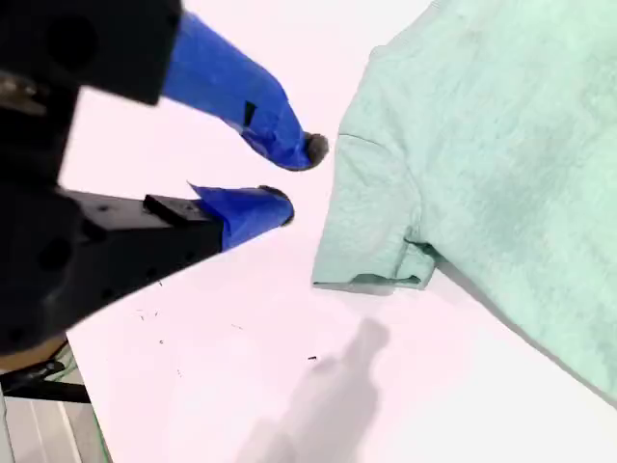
The depth at the point at column 560, row 431 is 14.4 cm.
In the depth comparison of the point at column 493, row 313 and the point at column 591, row 437, the closer one is the point at column 591, row 437.
Between the point at column 477, row 333 and the point at column 598, row 436, the object deeper in the scene is the point at column 477, row 333.
In this image, the depth of the point at column 508, row 331 is roughly 16.1 cm.
The direct distance between the point at column 598, row 436 and the point at column 493, row 313 works out to 5.1 cm.
The point at column 526, row 425 has a depth from the camera of 15.0 cm.
The real-world distance between the point at column 508, row 331 and the point at column 477, row 333 is approximately 1.2 cm.
